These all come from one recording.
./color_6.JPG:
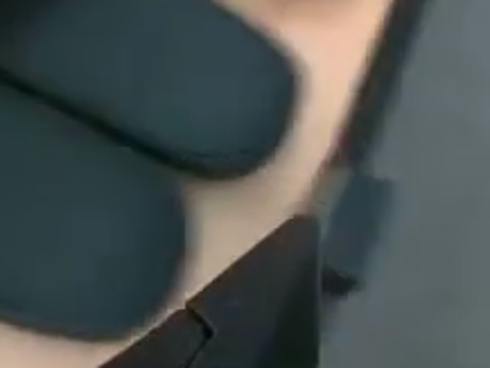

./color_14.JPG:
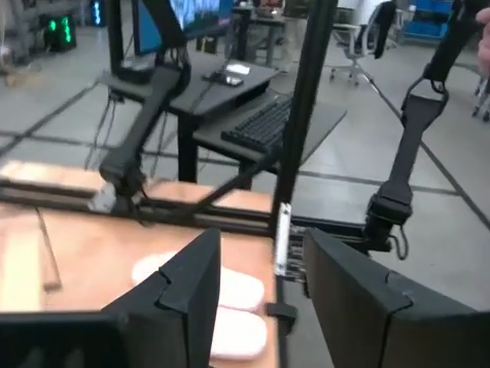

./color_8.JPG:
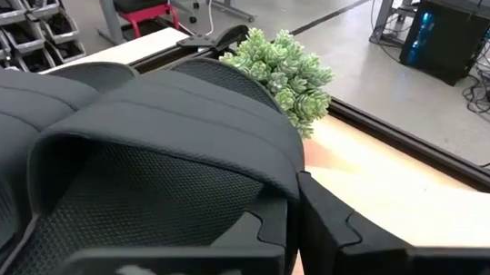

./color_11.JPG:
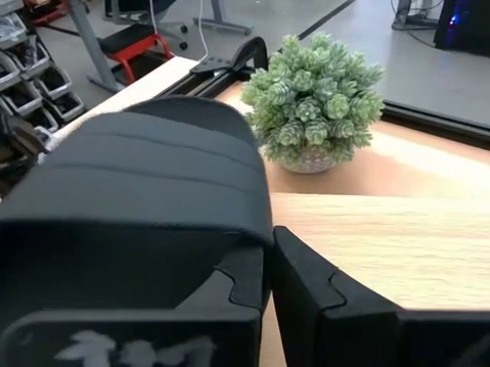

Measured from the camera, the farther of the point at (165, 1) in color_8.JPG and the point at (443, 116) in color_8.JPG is the point at (165, 1) in color_8.JPG.
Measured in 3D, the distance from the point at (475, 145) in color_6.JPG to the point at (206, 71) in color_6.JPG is 1.1 m.
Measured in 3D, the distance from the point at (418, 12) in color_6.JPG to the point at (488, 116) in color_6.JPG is 1.0 m.
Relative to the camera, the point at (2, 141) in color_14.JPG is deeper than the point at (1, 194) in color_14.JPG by 1.8 m.
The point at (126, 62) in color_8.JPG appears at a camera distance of 0.5 m.
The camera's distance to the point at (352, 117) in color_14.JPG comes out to 3.7 m.
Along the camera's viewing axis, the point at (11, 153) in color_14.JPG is 2.4 m out.
